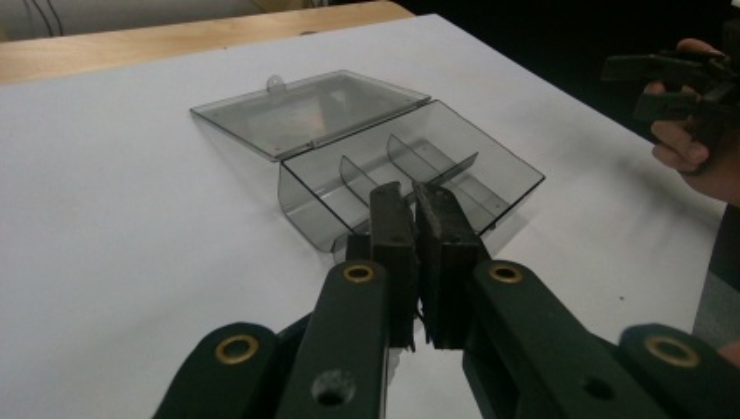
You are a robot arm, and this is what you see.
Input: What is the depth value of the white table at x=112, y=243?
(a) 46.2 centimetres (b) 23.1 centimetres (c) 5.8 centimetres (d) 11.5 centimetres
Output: (b)
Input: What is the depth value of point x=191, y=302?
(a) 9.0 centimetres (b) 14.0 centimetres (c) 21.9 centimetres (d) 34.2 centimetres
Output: (c)
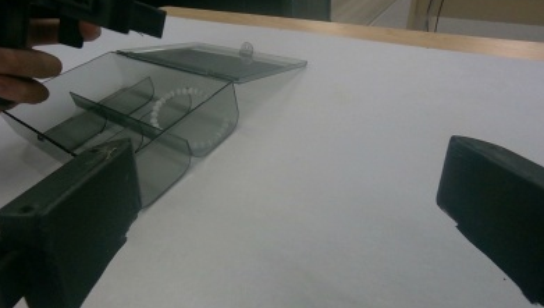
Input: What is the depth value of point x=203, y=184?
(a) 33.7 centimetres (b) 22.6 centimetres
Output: (b)
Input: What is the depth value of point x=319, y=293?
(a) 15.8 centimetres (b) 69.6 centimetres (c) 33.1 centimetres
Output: (a)
